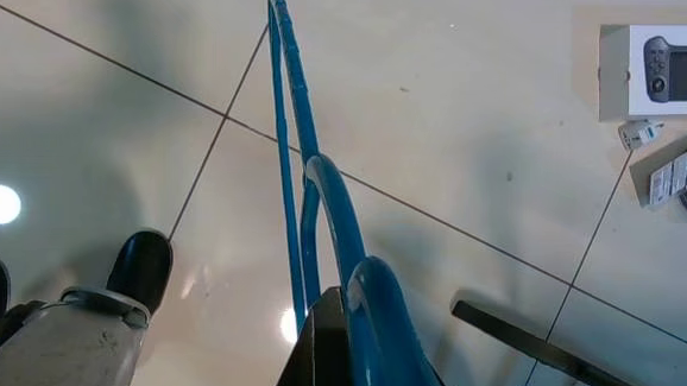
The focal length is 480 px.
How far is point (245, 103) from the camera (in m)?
0.649
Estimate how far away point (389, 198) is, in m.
0.693
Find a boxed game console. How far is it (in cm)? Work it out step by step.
Position in the image: (643, 57)
Edge pixels: (643, 25), (643, 118)
Apparent size = 118 - 25 = 93 px
Actual size ≈ 13.0 cm
Depth = focal length × actual size / apparent size = 480 × 13.0 / 93 = 67.1 cm
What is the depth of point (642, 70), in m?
0.684
